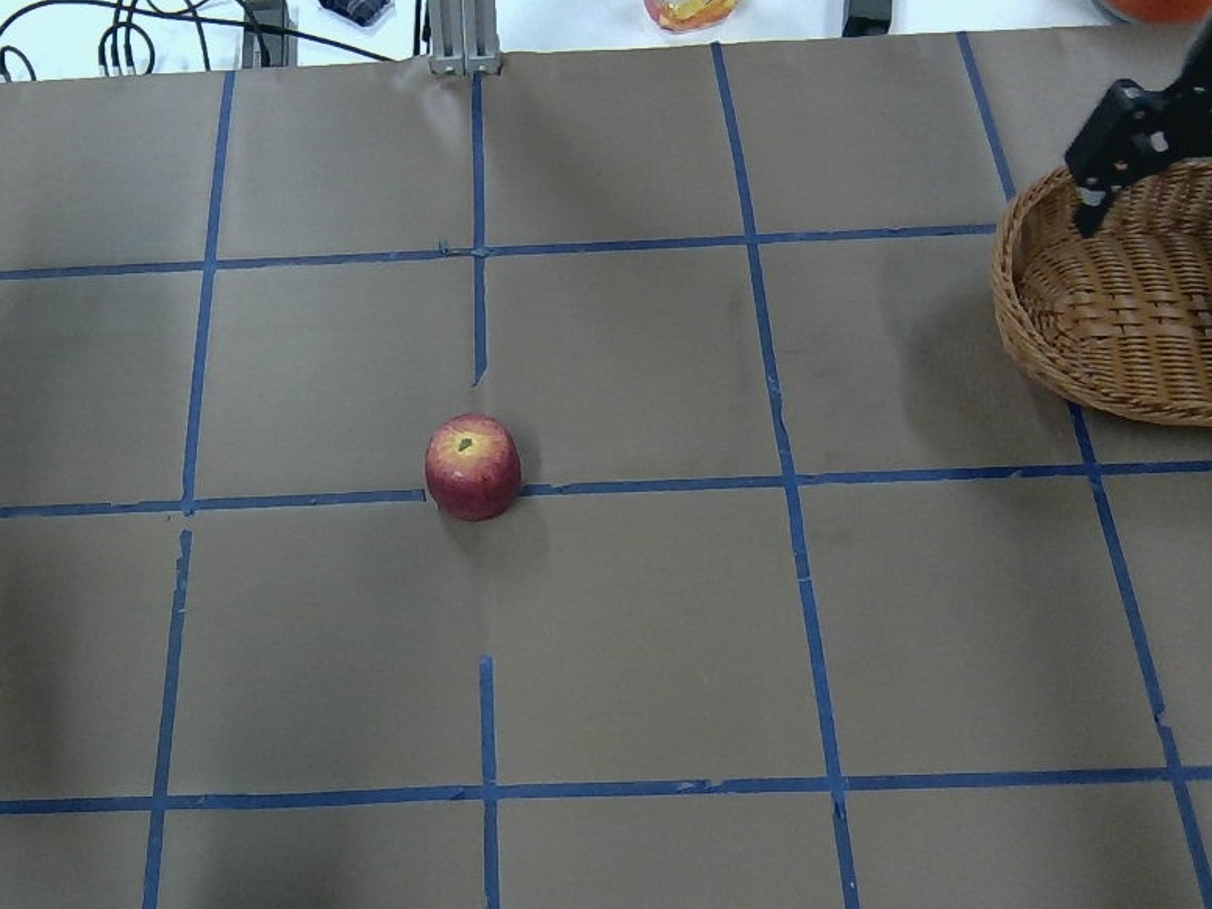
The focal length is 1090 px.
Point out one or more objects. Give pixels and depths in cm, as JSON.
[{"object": "black cables on desk", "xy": [166, 22], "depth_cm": 123.0}]
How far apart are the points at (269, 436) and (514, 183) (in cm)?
33.5
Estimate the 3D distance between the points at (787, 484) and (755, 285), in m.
0.193
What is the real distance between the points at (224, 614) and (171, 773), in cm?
12.7
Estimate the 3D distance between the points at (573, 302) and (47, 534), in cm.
48.6
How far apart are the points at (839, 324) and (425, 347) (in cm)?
35.6
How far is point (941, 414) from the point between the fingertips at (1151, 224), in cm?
22.1
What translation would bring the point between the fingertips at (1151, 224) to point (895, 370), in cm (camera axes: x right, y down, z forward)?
-8.7, 7.0, 19.9
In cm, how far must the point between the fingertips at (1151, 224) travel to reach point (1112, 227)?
25.5
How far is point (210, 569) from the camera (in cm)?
87.0
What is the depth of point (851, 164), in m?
0.997
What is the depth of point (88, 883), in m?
0.774
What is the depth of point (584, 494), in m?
0.875
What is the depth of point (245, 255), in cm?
99.3
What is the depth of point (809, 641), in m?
0.820
